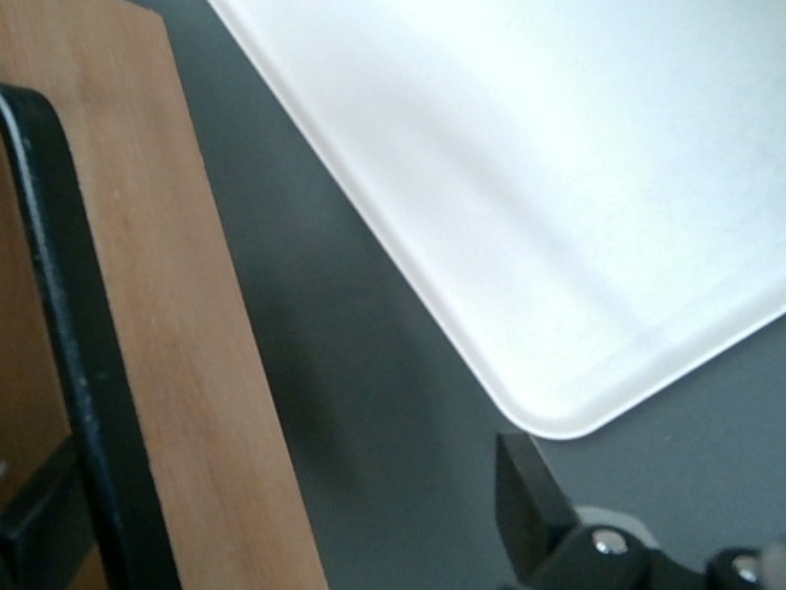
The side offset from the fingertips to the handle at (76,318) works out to 4.0 centimetres to the left.
